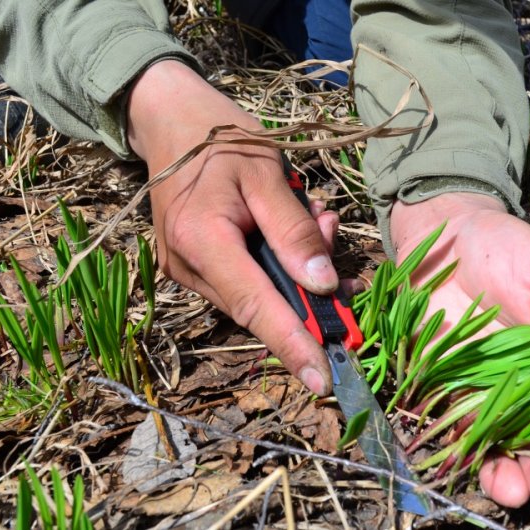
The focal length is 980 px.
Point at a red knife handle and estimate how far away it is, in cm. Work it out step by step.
Pixel: (304, 302)
Opposite edges: (284, 158), (346, 348)
Size in pixels = √((346 − 284)² + (348 − 158)²) = 200 px
Physical size ≈ 10.6 cm
Depth = focal length × physical size ÷ size in pixels = 980 × 10.6 ÷ 200 = 51.9 cm
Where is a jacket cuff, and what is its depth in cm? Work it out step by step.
Pixel: (441, 182)
Opposite edges: (369, 194), (515, 172)
Size in pixels = √((515 − 369)² + (194 − 172)²) = 148 px
Physical size ≈ 9.1 cm
Depth = focal length × physical size ÷ size in pixels = 980 × 9.1 ÷ 148 = 60.3 cm
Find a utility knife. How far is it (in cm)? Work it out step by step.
Pixel: (345, 364)
Opposite edges: (285, 160), (420, 514)
Size in pixels = √((420 − 285)² + (514 − 160)²) = 379 px
Physical size ≈ 19.5 cm
Depth = focal length × physical size ÷ size in pixels = 980 × 19.5 ÷ 379 = 50.4 cm
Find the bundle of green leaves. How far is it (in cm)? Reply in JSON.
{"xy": [497, 367], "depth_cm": 49.4}
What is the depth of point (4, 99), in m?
0.74
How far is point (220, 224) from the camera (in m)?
0.53
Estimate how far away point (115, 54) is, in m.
0.60
